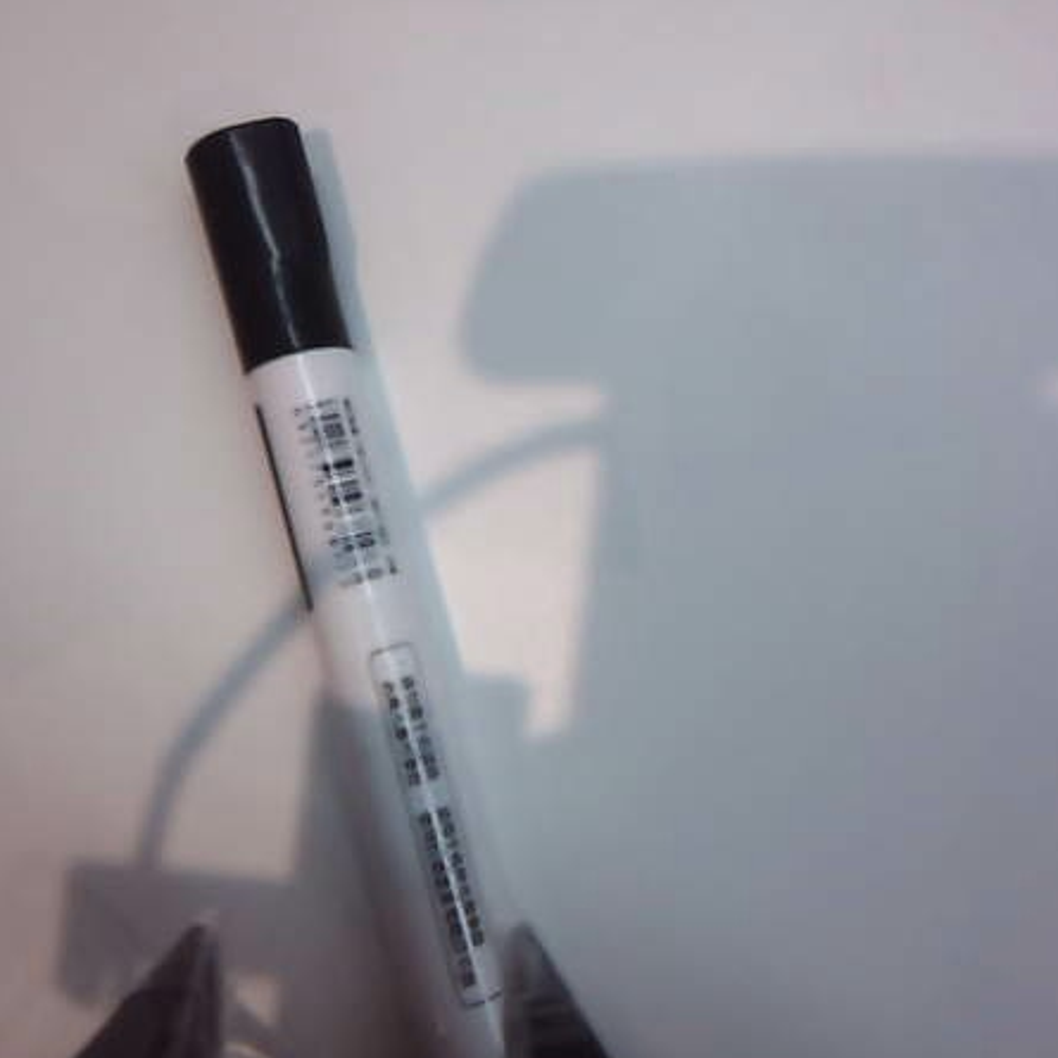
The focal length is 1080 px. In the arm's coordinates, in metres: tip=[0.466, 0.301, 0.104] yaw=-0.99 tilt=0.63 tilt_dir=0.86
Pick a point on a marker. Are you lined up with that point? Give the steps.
Marker: pixel (248, 169)
Where the gripper would land, going straight down: (448, 827)
Error right in the image: about -0.027 m
Error up in the image: about 0.081 m
Image right, in the arm's axes = (cos(yaw), sin(yaw)) = (cos(-0.99), sin(-0.99)) = (0.549, -0.836)
Image up, in the arm's axes = (-sin(yaw), cos(yaw)) = (0.836, 0.549)
Move = error right * image right + error up * image up = -0.027 * (0.549, -0.836) + 0.081 * (0.836, 0.549) = (0.053, 0.067) m
Target = tip + move = (0.466, 0.301) + (0.053, 0.067) = (0.519, 0.368) m
Length of the move = sqrt(0.053^2 + 0.067^2) = 0.085 m
Lined up (within 0.02 m)? 0.085 >= 0.02, so no
